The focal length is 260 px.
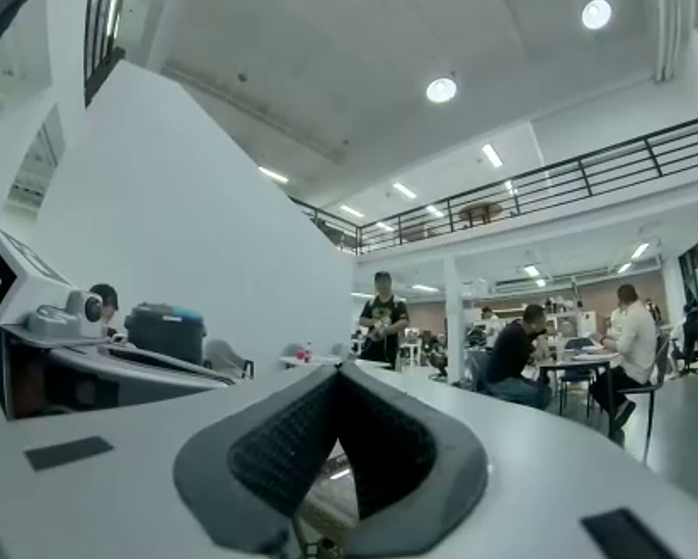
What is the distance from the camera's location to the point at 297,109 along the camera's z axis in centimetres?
482.2

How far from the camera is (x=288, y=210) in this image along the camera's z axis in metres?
3.297

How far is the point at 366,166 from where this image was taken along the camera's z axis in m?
6.181

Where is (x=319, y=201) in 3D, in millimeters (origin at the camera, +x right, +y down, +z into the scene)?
(-909, -2354, 7579)

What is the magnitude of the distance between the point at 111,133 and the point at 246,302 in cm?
220.2

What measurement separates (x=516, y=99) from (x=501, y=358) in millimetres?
4710

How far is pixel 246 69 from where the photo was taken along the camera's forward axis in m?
3.755

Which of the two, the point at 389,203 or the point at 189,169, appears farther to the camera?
the point at 389,203

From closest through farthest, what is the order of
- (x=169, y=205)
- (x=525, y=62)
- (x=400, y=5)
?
(x=169, y=205) → (x=400, y=5) → (x=525, y=62)

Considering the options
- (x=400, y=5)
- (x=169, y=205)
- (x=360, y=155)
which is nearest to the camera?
(x=169, y=205)

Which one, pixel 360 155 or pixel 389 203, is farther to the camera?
pixel 389 203

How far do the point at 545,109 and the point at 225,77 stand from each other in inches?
245.08

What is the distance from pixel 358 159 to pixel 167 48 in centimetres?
507.0

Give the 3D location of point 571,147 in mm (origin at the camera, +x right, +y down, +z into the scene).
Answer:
(4032, -2192, 3428)

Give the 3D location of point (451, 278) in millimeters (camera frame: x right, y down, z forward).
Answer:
(1830, 14, 4460)

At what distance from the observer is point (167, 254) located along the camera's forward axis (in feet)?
6.913

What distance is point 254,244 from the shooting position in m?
2.862

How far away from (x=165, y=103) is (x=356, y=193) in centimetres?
525.8

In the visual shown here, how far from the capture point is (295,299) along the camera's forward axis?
3265 mm

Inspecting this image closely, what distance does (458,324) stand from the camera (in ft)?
13.884

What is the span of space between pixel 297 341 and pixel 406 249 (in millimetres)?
2968

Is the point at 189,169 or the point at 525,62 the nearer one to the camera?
the point at 189,169

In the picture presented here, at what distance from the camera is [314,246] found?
3.607m
